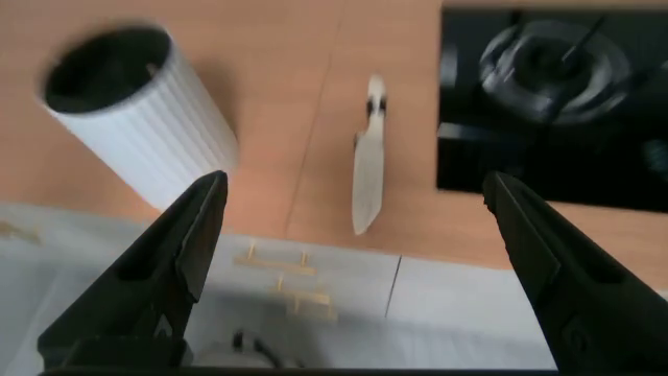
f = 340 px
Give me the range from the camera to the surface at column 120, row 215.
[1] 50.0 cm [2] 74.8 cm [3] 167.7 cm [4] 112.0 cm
1
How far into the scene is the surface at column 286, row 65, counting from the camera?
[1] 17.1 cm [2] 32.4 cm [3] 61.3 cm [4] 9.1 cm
3
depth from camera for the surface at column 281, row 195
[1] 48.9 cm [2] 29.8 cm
1
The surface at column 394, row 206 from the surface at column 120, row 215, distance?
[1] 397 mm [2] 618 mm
1
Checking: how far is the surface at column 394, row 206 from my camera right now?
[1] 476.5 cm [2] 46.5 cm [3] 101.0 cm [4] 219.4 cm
2
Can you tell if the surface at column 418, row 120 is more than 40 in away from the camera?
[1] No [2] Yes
1
